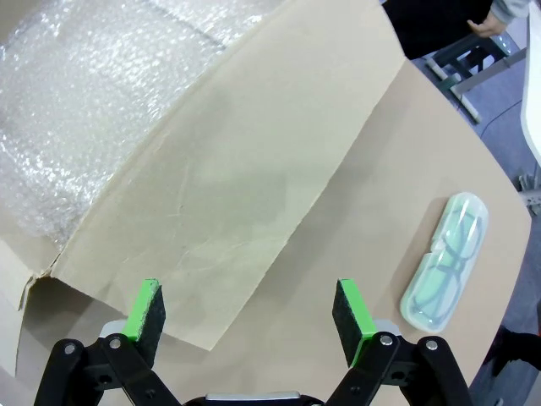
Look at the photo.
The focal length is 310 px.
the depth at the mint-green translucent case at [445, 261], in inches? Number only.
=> 11.0
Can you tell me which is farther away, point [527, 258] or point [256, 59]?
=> point [527, 258]
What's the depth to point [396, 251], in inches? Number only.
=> 11.5
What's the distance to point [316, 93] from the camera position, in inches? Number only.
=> 8.3
